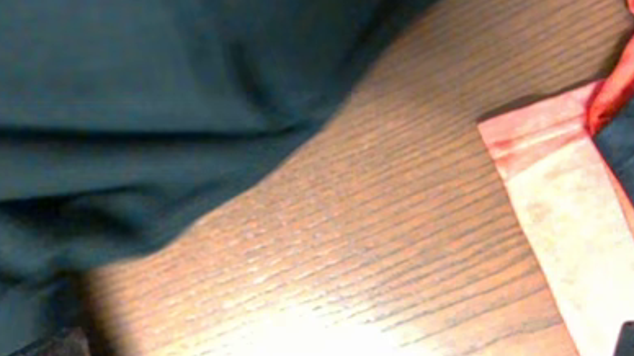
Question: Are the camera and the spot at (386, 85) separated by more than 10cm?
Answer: yes

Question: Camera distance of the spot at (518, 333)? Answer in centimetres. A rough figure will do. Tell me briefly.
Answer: The depth is 24cm.

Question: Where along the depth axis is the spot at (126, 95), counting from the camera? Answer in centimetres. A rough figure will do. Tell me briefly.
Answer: Close to 27cm.

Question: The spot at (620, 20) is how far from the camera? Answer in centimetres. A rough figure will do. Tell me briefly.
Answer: Close to 24cm.

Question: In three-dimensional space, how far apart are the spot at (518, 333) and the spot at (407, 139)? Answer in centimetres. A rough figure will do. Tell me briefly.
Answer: Straight line: 10cm.

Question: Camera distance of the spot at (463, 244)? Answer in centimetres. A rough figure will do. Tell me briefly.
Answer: The spot at (463, 244) sits about 25cm away.

